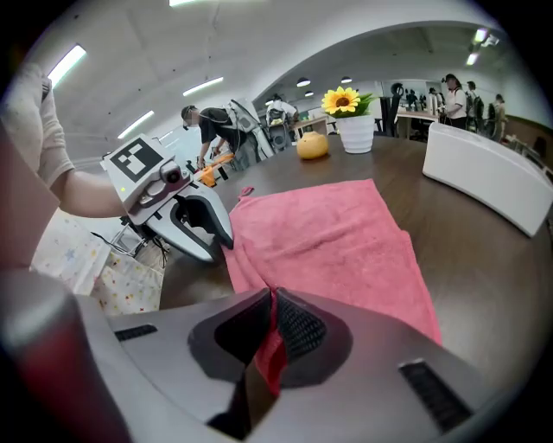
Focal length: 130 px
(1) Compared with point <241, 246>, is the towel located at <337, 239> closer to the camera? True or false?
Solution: True.
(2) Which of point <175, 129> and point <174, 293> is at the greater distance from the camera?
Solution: Point <175, 129>.
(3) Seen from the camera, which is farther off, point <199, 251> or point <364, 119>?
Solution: Point <364, 119>.
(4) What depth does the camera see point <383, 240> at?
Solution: Roughly 11.7 centimetres.
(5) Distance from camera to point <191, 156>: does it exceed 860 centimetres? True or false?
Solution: False.
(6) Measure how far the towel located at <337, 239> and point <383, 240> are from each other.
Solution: Roughly 5.1 centimetres.
